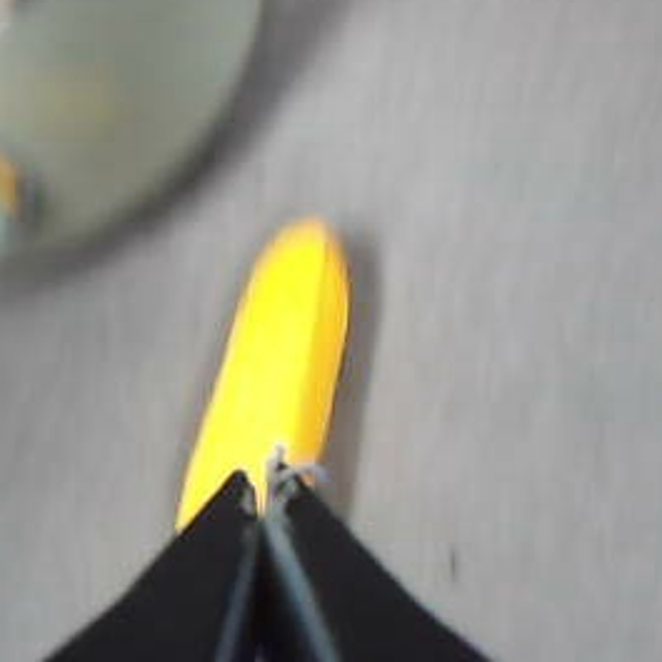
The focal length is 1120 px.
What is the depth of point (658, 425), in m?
0.357
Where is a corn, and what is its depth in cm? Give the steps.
Position in the image: (276, 360)
Edge pixels: (220, 366), (334, 402)
Size in pixels = √((334 − 220)² + (402 − 366)²) = 120 px
Physical size ≈ 4.0 cm
Distance from the camera = focal length × physical size / size in pixels = 1120 × 4.0 / 120 = 37.3 cm
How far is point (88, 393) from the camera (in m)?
0.424
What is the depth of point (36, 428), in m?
0.425
